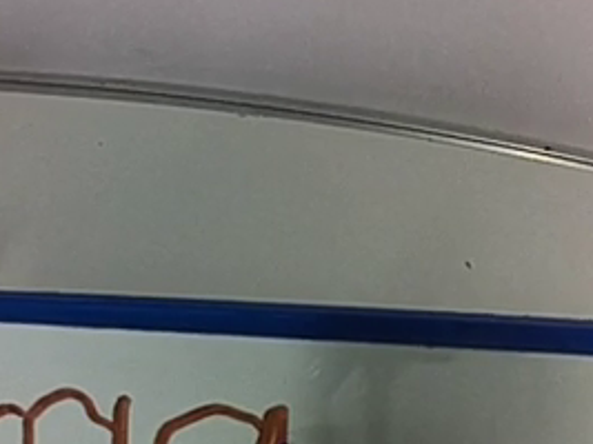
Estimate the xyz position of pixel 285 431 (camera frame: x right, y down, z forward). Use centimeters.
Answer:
(-0.2, 4.1, 14.6)

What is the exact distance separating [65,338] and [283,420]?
4.6 cm

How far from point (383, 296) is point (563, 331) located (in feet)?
0.89

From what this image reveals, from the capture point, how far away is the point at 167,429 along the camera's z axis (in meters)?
0.15

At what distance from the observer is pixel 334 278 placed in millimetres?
413

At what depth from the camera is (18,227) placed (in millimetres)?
459

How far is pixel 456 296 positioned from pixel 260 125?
0.614 ft

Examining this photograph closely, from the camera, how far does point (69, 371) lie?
14.9cm

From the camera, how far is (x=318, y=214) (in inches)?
17.66

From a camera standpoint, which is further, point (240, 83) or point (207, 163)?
point (240, 83)

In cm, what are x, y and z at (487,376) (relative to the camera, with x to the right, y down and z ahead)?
(3.6, 2.8, 13.8)

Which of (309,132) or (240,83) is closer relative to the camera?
(309,132)

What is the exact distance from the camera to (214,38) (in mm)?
536

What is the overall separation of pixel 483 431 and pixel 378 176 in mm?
337

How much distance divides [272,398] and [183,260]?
0.954 feet

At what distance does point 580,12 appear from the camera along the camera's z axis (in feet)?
1.43

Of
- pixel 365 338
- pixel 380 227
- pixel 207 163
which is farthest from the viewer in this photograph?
pixel 207 163

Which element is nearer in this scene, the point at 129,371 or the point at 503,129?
the point at 129,371

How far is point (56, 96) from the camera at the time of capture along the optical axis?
0.56 meters

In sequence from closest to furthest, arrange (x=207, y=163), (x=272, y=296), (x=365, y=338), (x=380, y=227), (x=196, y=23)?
(x=365, y=338), (x=272, y=296), (x=380, y=227), (x=207, y=163), (x=196, y=23)

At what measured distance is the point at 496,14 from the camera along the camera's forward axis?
45.7 centimetres

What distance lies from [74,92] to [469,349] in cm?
50.2

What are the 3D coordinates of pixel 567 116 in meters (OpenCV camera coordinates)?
(0.180, -0.074, 0.490)
